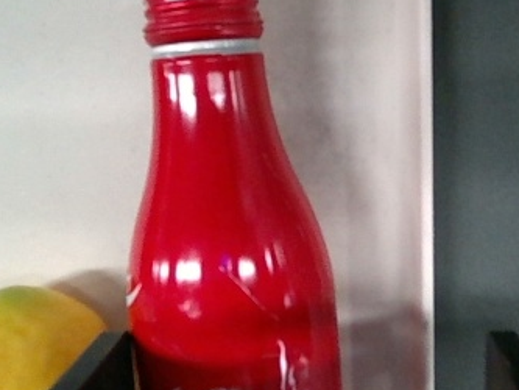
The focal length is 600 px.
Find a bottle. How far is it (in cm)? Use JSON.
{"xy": [231, 276], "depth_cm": 13.0}
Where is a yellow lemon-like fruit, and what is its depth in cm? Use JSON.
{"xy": [7, 345], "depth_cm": 15.2}
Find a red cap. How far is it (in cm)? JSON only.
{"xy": [197, 2], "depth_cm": 13.3}
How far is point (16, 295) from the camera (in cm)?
16.6
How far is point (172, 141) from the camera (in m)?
0.14
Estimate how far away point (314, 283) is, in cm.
13.9
